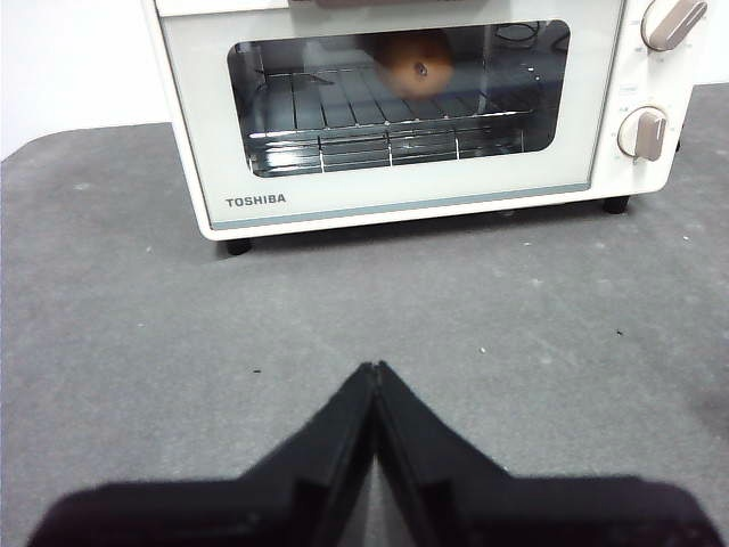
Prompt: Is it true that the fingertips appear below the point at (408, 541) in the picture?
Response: no

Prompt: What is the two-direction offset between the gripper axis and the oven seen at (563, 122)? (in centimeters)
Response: right 13.4 centimeters / up 4.3 centimeters

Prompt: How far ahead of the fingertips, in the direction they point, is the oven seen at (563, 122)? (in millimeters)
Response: 278 millimeters

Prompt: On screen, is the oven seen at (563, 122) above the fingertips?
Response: yes

